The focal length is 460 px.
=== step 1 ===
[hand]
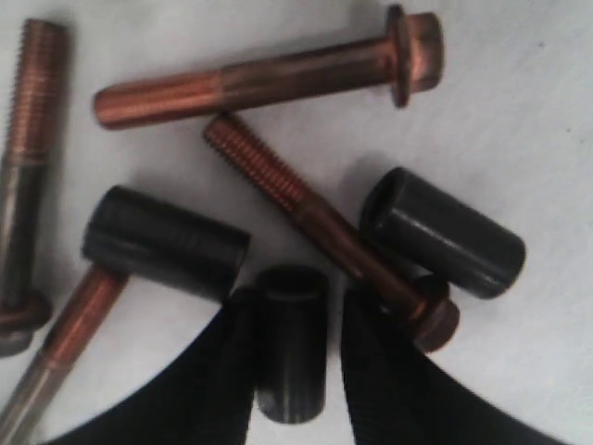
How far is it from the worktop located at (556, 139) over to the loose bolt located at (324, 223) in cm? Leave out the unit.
5.6
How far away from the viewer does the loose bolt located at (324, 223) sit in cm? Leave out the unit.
10.4
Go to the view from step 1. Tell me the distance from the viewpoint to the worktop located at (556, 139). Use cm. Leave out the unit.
10.6
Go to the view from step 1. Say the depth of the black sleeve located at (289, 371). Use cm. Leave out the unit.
10.4
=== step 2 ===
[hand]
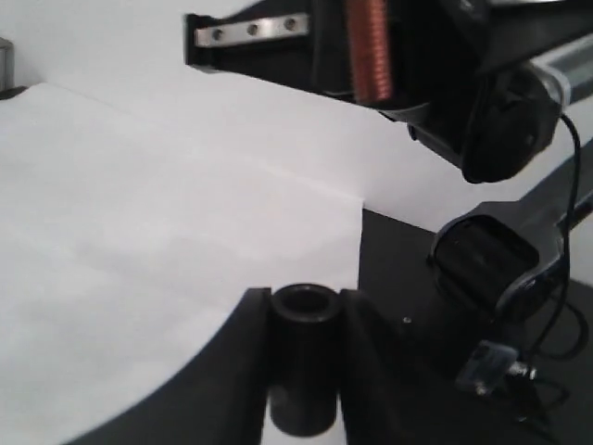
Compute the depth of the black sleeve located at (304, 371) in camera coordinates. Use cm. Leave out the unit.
10.6
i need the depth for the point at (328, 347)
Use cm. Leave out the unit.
10.4
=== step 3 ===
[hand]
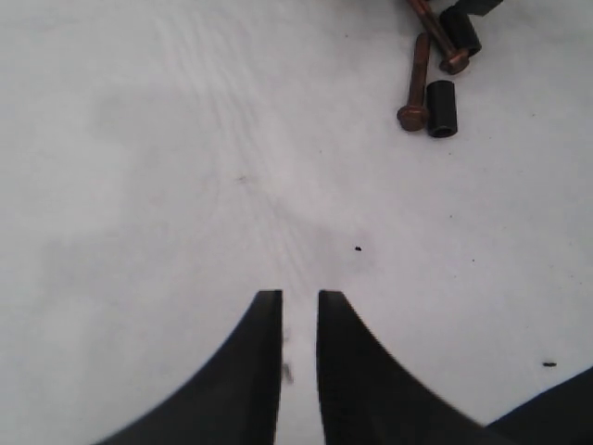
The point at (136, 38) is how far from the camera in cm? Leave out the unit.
30.0
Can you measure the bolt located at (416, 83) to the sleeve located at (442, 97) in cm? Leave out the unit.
2.1
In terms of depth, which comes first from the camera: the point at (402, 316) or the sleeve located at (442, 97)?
point at (402, 316)
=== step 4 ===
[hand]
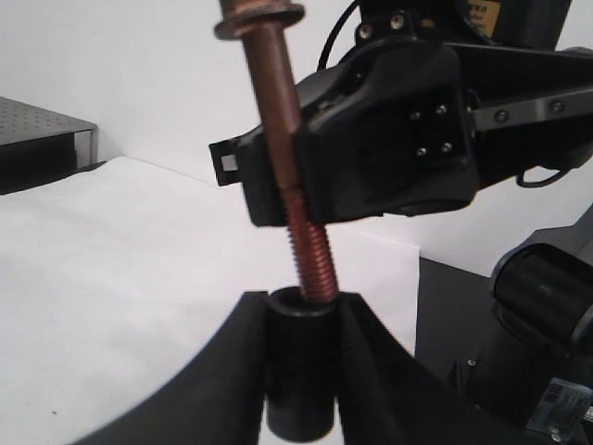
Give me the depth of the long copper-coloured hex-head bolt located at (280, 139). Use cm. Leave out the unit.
10.3
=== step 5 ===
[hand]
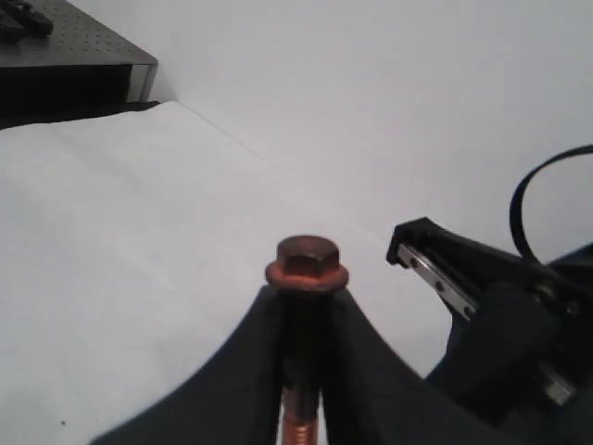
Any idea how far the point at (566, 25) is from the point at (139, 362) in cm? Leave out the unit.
53.8
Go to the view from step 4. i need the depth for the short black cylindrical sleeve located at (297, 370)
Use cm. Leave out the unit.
10.5
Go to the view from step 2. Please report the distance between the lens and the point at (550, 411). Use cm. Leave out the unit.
50.8
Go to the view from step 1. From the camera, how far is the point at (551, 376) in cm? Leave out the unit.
11.5
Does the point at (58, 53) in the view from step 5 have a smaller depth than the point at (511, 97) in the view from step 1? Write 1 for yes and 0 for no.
0
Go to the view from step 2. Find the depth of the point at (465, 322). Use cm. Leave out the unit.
45.1
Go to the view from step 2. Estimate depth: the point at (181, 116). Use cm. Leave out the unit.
71.3
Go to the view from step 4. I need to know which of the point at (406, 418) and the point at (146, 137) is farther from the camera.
point at (146, 137)
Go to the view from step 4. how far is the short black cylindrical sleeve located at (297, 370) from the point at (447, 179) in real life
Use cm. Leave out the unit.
7.6
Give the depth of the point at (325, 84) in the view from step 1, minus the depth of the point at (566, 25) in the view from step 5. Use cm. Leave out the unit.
-39.8
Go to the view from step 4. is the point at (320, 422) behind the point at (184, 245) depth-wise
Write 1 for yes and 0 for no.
0
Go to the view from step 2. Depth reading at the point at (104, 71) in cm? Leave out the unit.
70.8
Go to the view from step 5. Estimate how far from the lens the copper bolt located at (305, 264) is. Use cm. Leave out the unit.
10.6
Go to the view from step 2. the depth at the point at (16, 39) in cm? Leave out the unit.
71.8
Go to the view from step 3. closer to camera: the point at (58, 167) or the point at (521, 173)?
point at (58, 167)
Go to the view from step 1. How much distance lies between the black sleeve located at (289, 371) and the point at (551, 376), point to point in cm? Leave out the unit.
6.6
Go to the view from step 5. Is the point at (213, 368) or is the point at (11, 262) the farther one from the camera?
point at (11, 262)
